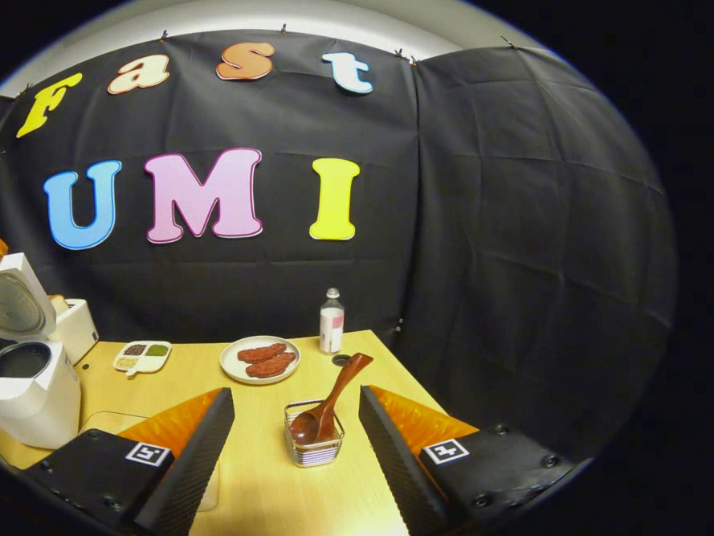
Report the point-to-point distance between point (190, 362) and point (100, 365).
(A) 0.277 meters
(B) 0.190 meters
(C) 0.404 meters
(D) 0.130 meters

A

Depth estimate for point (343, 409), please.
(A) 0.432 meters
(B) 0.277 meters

A

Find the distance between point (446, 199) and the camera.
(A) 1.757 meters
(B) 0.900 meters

B

